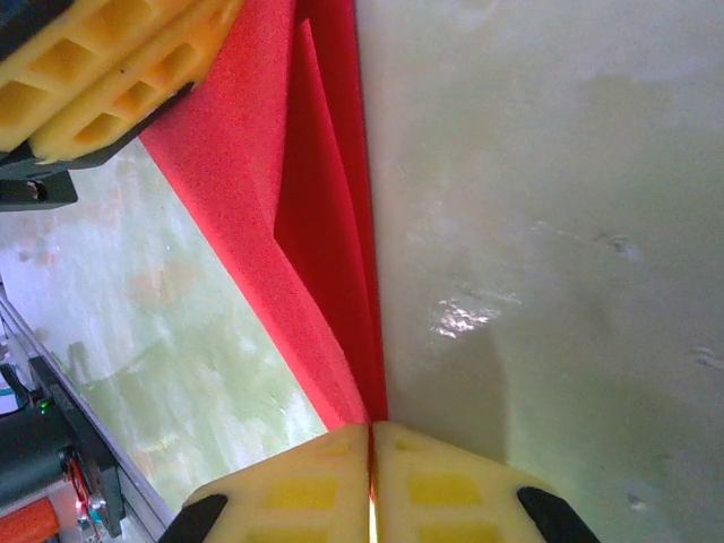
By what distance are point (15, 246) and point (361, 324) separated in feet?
1.345

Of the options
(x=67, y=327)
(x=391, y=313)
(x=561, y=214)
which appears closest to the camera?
(x=561, y=214)

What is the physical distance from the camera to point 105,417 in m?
0.278

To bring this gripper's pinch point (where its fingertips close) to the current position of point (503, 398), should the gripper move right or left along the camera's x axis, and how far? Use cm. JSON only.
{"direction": "right", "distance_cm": 2.1}

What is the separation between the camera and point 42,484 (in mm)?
328

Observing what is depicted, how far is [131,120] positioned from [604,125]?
0.318ft

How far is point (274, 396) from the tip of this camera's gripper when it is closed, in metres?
0.040

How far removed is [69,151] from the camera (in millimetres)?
94

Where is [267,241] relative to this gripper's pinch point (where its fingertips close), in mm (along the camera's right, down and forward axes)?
(-25, -44, 13)

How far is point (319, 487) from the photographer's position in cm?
7.0

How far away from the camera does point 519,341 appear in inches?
2.63

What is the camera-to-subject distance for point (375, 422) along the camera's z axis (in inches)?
3.50

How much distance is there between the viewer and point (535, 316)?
64 mm

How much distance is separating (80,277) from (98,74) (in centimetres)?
20.0

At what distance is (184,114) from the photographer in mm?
115

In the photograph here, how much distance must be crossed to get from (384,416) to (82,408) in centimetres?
33.2

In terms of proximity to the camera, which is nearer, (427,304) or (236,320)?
(427,304)

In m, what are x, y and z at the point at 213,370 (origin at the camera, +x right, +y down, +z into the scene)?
(-0.051, 0.033, 0.146)

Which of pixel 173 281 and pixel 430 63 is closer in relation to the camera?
pixel 430 63

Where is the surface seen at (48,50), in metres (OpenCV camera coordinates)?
(-0.048, -0.034, 0.066)

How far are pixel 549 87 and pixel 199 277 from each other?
0.373 feet

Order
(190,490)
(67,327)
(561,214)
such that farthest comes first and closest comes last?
(67,327) → (190,490) → (561,214)

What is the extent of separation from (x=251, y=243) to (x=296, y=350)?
1.14 inches

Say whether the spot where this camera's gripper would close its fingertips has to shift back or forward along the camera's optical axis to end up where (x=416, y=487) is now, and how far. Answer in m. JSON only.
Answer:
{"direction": "back", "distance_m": 0.024}

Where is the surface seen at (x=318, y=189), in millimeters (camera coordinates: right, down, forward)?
(-9, -17, 89)

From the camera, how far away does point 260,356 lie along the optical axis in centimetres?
12.2

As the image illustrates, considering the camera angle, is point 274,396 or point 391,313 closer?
point 391,313
